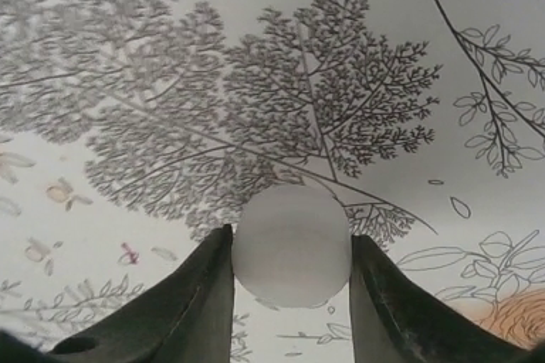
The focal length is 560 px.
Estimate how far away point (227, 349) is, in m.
0.124
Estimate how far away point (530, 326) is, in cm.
17.8
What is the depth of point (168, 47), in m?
0.131
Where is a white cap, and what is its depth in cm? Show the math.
Location: (291, 244)
Opposite edges: (289, 306), (294, 184)
Apparent size = √((294 − 289)² + (306 − 184)²) = 122 px
Actual size ≈ 3.1 cm
Depth = focal length × actual size ÷ apparent size = 560 × 3.1 ÷ 122 = 14.2 cm
